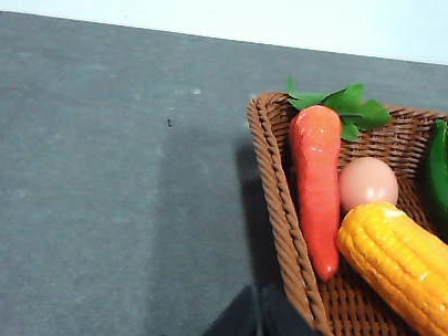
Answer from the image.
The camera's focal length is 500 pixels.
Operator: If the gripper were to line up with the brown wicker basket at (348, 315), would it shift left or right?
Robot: right
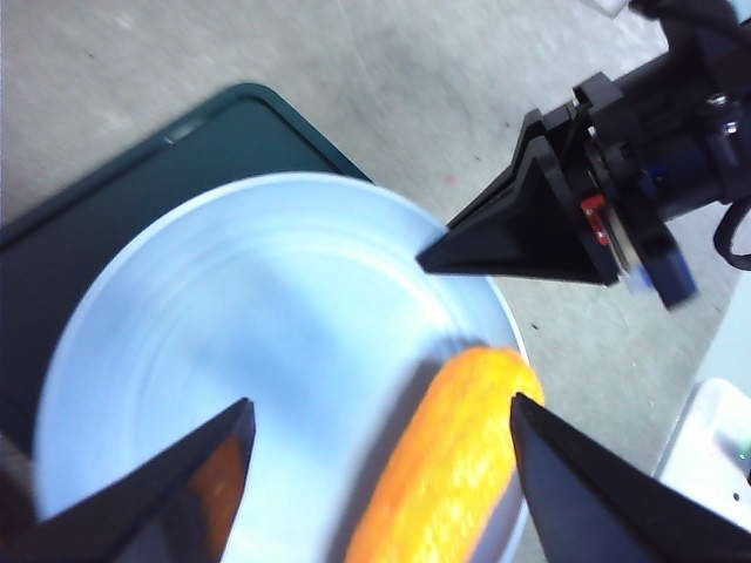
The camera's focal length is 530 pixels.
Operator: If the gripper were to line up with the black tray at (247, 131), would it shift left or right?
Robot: left
